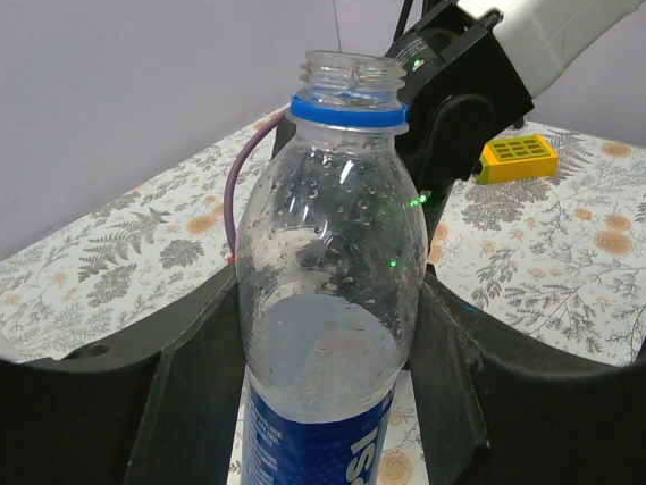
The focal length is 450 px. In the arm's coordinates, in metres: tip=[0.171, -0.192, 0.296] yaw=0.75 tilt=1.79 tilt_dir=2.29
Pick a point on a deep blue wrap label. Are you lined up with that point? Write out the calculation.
Deep blue wrap label: at (285, 451)
Spot straight below the gripper: (328, 270)
Error right in the image ≈ -0.015 m
Error up in the image ≈ -0.047 m
Image right, in the arm's axes = (cos(yaw), sin(yaw)) = (cos(0.75), sin(0.75)) = (0.732, 0.682)
Image up, in the arm's axes = (-sin(yaw), cos(yaw)) = (-0.682, 0.732)
Move = error right * image right + error up * image up = -0.015 * (0.732, 0.682) + (-0.047) * (-0.682, 0.732) = (0.021, -0.045) m
Goal = tip + move = (0.171, -0.192) + (0.021, -0.045) = (0.192, -0.237) m
Distance to move = sqrt(0.021^2 + (-0.045)^2) = 0.050 m
Lined up (within 0.02 m)? 0.050 >= 0.02, so no
